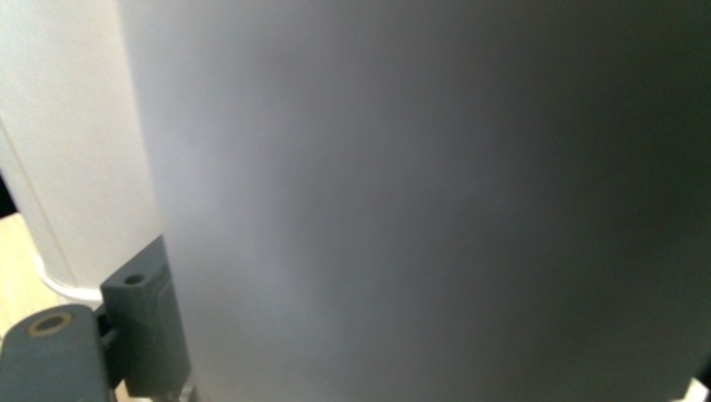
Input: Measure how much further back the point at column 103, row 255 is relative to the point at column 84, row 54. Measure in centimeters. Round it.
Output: 2
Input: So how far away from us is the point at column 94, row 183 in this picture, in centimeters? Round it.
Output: 10
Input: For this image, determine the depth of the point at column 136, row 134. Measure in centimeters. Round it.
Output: 9
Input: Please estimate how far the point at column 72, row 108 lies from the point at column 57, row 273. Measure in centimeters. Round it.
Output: 5
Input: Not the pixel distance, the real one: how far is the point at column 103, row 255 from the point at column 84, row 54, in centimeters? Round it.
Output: 5
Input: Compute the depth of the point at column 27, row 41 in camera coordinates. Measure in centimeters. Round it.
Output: 8
